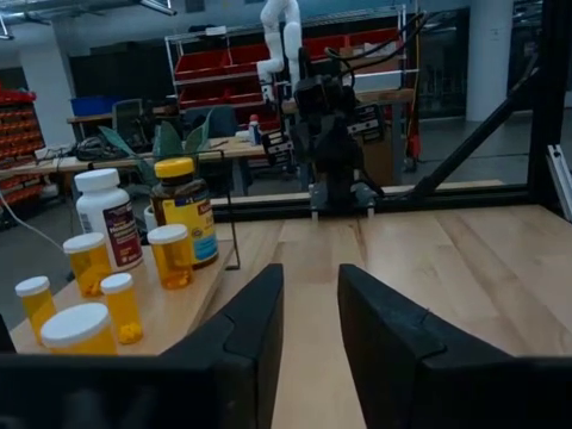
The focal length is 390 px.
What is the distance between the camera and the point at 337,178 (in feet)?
2.456

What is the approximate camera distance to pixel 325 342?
1.306 ft

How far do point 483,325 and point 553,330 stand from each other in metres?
0.064

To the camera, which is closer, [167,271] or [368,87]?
[167,271]

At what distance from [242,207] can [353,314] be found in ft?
2.480

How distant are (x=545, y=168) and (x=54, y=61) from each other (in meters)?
5.441

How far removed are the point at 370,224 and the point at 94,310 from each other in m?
0.518

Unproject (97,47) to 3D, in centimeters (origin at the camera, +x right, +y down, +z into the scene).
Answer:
(-233.4, -206.7, 472.4)

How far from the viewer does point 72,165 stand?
2.257 m

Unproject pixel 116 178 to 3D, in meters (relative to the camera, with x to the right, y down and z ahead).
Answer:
(-0.219, -0.047, 0.494)

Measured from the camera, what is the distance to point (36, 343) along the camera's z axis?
36.4 centimetres

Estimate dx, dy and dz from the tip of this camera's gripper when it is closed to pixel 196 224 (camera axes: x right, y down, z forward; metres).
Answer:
(-0.120, -0.008, 0.365)

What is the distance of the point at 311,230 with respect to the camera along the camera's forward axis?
0.712 m

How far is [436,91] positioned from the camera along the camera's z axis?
4571 millimetres

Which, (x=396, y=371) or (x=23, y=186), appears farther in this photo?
(x=23, y=186)

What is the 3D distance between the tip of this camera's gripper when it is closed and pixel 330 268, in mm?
454

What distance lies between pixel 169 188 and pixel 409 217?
45.0 centimetres

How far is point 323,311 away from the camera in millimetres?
452

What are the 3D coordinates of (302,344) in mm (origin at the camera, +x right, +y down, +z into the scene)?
(16, 135, 398)

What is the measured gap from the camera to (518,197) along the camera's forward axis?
722 mm

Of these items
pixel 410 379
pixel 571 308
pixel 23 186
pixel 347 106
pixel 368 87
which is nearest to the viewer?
pixel 410 379

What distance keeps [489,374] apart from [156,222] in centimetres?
48.1

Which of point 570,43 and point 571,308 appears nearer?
point 571,308

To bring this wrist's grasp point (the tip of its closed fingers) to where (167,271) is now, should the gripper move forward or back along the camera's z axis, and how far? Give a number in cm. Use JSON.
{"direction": "forward", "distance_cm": 33.1}

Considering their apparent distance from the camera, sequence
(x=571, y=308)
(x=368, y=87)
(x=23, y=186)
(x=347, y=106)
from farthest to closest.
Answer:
(x=23, y=186)
(x=368, y=87)
(x=347, y=106)
(x=571, y=308)

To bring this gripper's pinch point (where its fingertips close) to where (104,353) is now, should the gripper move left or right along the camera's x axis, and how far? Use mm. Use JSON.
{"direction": "left", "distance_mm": 145}

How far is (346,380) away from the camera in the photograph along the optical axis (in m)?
0.344
